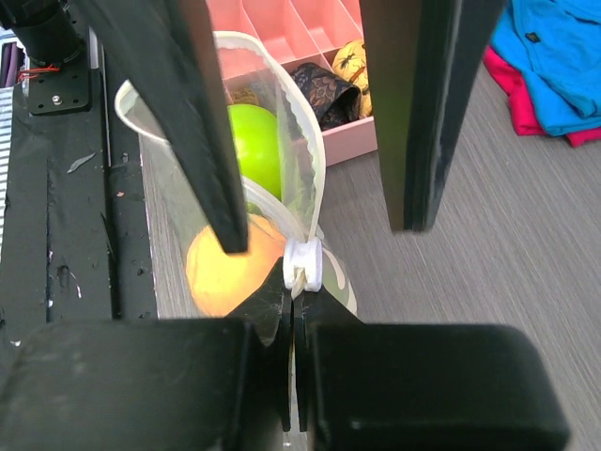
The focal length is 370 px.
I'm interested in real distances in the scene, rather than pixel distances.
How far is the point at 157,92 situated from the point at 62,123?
0.472m

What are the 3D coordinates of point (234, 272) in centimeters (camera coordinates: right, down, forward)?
(-3.9, 2.8, 21.2)

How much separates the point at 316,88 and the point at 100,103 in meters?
0.280

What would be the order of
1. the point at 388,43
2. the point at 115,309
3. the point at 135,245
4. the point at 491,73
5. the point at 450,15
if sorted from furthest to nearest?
the point at 491,73
the point at 135,245
the point at 115,309
the point at 388,43
the point at 450,15

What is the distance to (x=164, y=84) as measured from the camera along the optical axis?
0.203ft

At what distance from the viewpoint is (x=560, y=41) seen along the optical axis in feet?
1.657

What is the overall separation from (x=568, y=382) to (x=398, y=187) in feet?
1.288

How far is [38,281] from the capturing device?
363 millimetres

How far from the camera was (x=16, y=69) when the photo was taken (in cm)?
47.4

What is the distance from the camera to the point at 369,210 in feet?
1.372

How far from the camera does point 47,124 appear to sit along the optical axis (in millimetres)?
437

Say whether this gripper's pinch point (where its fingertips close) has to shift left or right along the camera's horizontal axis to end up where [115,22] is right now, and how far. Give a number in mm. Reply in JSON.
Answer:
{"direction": "left", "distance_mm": 26}

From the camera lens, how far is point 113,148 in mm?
449

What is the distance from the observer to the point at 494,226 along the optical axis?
42.0 cm

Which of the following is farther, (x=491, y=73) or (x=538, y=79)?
(x=491, y=73)

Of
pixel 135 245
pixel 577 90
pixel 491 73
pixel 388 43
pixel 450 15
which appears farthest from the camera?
pixel 491 73

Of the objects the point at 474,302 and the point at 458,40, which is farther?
the point at 474,302

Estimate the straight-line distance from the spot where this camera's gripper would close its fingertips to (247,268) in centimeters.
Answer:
6.7

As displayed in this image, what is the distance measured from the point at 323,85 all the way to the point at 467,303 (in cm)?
27.1

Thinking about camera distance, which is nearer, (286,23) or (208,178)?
(208,178)

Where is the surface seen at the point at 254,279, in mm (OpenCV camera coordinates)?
(-27, 31, 207)

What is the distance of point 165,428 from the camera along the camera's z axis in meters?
0.030

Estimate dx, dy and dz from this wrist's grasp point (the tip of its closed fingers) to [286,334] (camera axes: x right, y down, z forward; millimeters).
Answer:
(-1, 8, -64)

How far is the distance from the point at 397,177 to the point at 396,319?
310 mm

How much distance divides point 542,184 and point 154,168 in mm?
464

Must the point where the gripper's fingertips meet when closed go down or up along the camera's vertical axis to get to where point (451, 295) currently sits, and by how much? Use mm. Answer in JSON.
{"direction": "down", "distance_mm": 56}

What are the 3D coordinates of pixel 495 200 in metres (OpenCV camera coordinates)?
(0.229, -0.029, 0.434)
